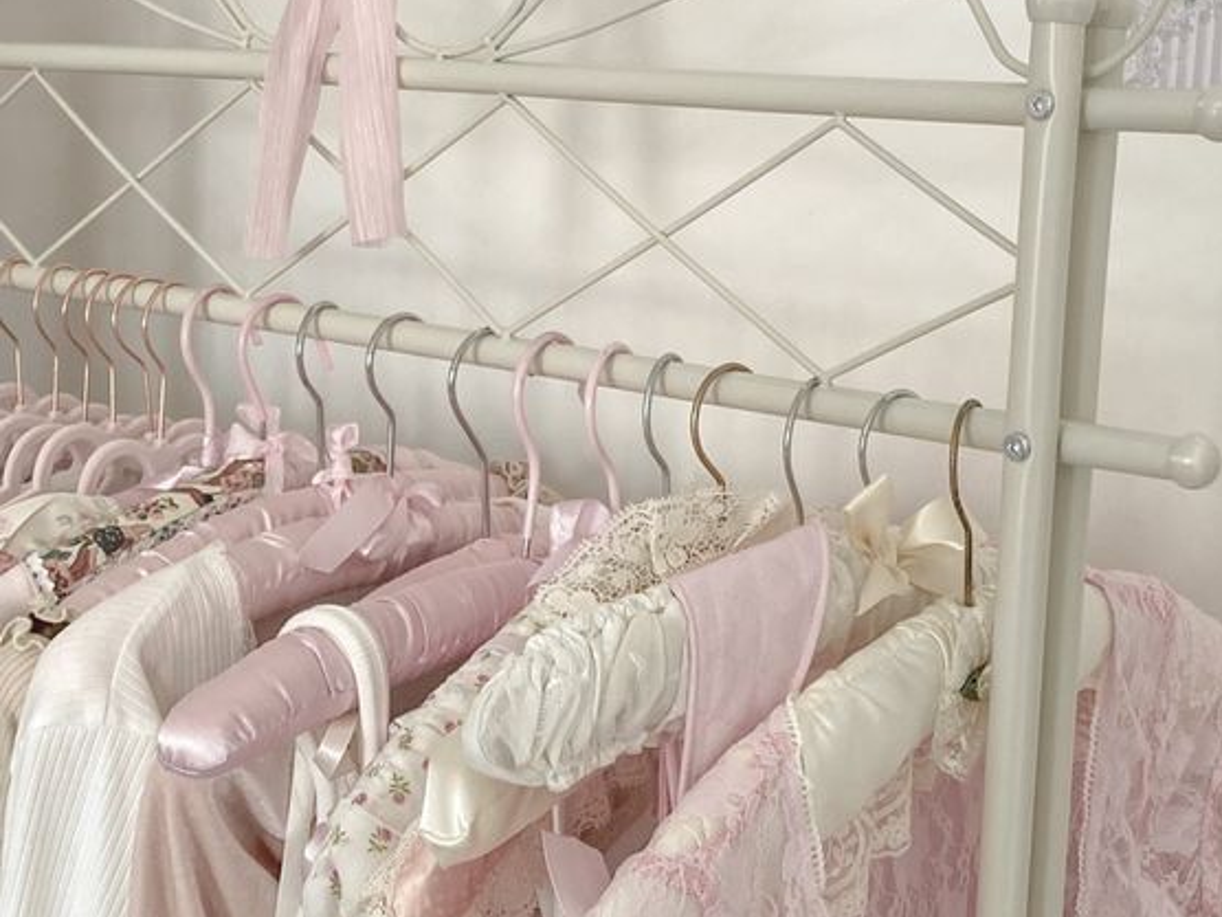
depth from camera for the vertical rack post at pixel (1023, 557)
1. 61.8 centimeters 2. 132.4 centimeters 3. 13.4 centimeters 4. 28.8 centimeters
2
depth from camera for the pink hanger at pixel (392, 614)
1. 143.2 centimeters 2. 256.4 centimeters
1
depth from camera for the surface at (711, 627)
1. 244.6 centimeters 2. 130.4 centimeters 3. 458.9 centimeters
2
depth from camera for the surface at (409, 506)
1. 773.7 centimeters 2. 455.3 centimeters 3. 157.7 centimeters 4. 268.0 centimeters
3
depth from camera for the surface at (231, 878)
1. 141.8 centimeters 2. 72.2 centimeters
1
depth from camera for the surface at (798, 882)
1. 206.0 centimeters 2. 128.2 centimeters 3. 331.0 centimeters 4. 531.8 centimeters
2
